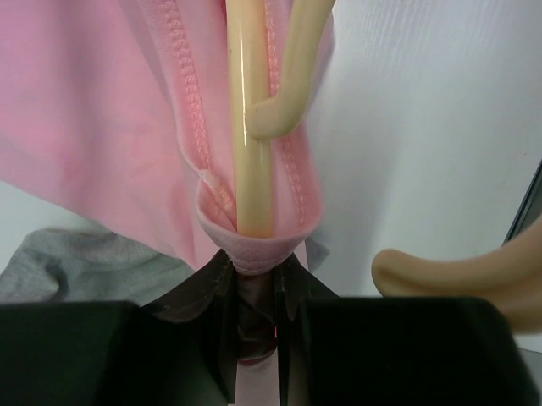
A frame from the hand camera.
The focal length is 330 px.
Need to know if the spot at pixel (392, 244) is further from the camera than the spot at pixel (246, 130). yes
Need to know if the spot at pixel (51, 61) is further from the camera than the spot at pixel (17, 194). no
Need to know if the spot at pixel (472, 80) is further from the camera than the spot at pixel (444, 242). no
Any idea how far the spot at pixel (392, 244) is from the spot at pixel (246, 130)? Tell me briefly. Around 211 mm, point to point.
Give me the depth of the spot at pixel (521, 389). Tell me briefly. Somewhere near 30 mm.
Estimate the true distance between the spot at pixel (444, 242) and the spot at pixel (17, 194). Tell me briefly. 386 mm
